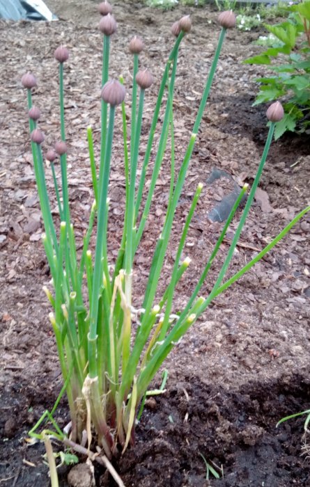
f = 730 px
(1) Tell me the distance from the viewpoint to the dry stick at (96, 458). Roughly is fine.
Solution: approximately 616 mm
